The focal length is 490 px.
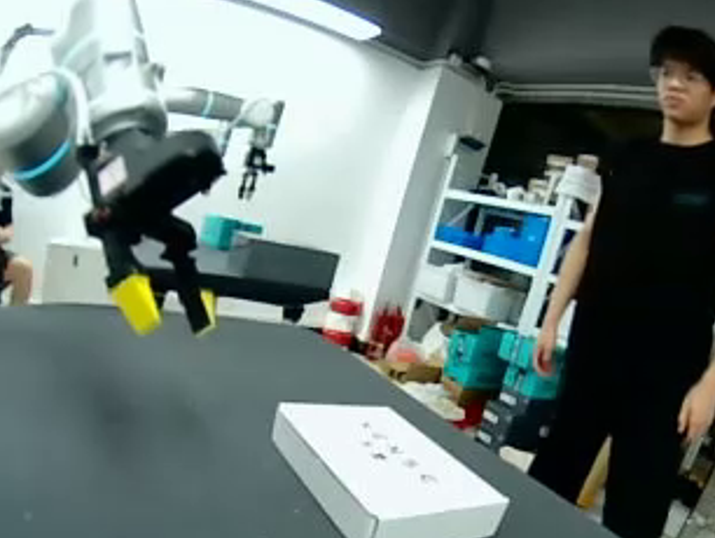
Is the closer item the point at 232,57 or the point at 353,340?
the point at 232,57

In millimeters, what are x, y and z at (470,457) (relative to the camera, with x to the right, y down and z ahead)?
(141, 233, 568)

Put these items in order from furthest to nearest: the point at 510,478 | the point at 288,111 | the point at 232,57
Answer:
the point at 288,111 > the point at 232,57 > the point at 510,478

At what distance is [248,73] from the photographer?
10.627ft

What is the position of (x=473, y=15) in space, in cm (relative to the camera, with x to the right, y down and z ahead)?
(84.1, -216.2, 360.7)

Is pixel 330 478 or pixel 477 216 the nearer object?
pixel 330 478

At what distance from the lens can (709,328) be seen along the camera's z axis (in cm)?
89.2

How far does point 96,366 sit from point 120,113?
34.7cm

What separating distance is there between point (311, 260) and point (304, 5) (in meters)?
2.341

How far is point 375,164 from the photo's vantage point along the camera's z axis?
3.906 meters

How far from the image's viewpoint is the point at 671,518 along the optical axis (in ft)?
6.215

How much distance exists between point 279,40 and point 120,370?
10.714 feet

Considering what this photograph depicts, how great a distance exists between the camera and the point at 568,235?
2898 mm

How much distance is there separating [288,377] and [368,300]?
321.5 cm

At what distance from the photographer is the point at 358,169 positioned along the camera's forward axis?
12.578 ft

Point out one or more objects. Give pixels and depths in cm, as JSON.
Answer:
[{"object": "box", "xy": [389, 473], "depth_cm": 38.6}]

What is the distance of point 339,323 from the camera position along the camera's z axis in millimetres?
3938

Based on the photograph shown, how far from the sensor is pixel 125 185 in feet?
1.225
